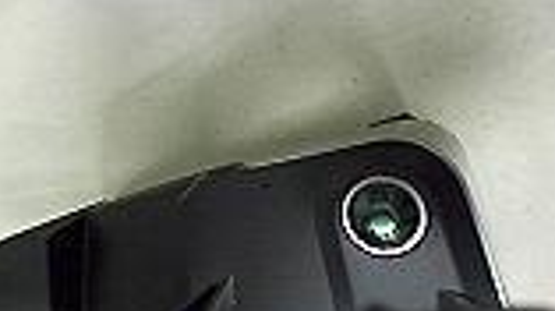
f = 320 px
Prompt: distance from camera to point (273, 220)? (Unit: cm)
Response: ~24.6 cm

Prompt: Measure how much further back point (174, 143) is relative to point (507, 51). (Unit: cm)
Response: ~21.1 cm

Prompt: Which object has the greater depth, point (404, 79) or point (68, 47)?
Response: Point (68, 47)

Prompt: how about point (160, 309), is it farther than 72 cm from the camera
Write 1 for yes and 0 for no.
Response: 0

Prompt: Say the depth of point (132, 270). (Unit: cm)
Response: ~35.6 cm

Prompt: Measure point (404, 79) to point (160, 309), straight line. (Unit: cm)
Response: ~43.6 cm

